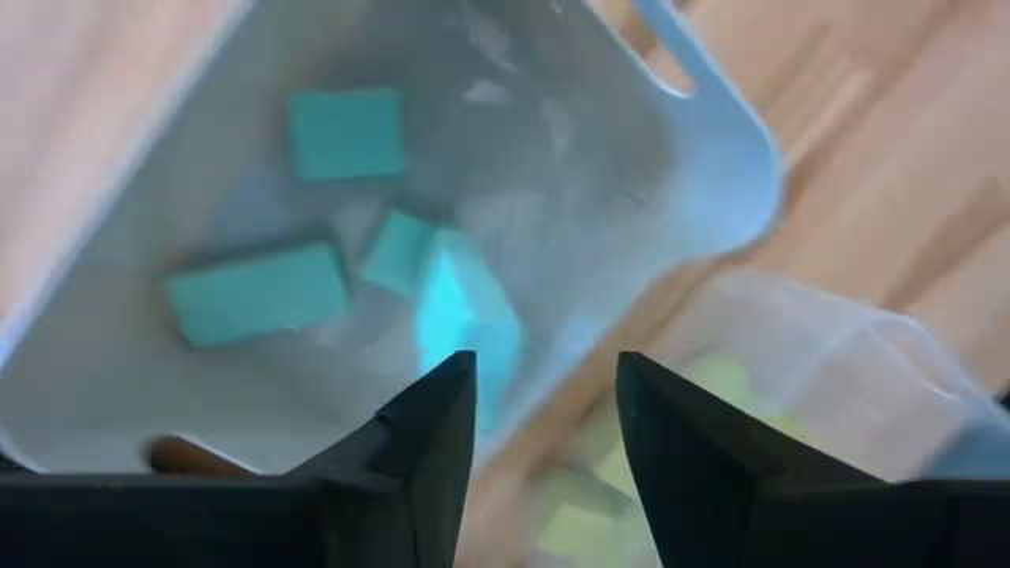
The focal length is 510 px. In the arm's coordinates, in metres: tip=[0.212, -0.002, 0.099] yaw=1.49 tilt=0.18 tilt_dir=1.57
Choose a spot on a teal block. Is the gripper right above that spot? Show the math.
Teal block: at (254, 297)
Going straight down, the gripper lands at: (485, 245)
Error right in the image ≈ -0.089 m
Error up in the image ≈ -0.011 m
Image right, in the arm's axes = (cos(yaw), sin(yaw)) = (cos(1.49), sin(1.49)) = (0.081, 0.997)
Image up, in the arm's axes = (-sin(yaw), cos(yaw)) = (-0.997, 0.081)
Move = error right * image right + error up * image up = -0.089 * (0.081, 0.997) + (-0.011) * (-0.997, 0.081) = (0.004, -0.090) m
Goal = tip + move = (0.212, -0.002) + (0.004, -0.090) = (0.216, -0.092) m
Distance to move = sqrt(0.004^2 + (-0.090)^2) = 0.090 m
Lined up (within 0.02 m)? 0.090 >= 0.02, so no
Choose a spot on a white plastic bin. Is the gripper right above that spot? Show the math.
White plastic bin: at (860, 387)
Going straight down, the gripper lands at: (485, 245)
Error right in the image ≈ 0.219 m
Error up in the image ≈ -0.098 m
Image right, in the arm's axes = (cos(yaw), sin(yaw)) = (cos(1.49), sin(1.49)) = (0.081, 0.997)
Image up, in the arm's axes = (-sin(yaw), cos(yaw)) = (-0.997, 0.081)
Move = error right * image right + error up * image up = 0.219 * (0.081, 0.997) + (-0.098) * (-0.997, 0.081) = (0.115, 0.210) m
Goal = tip + move = (0.212, -0.002) + (0.115, 0.210) = (0.327, 0.208) m
Distance to move = sqrt(0.115^2 + 0.210^2) = 0.239 m
Lined up (within 0.02 m)? 0.239 >= 0.02, so no
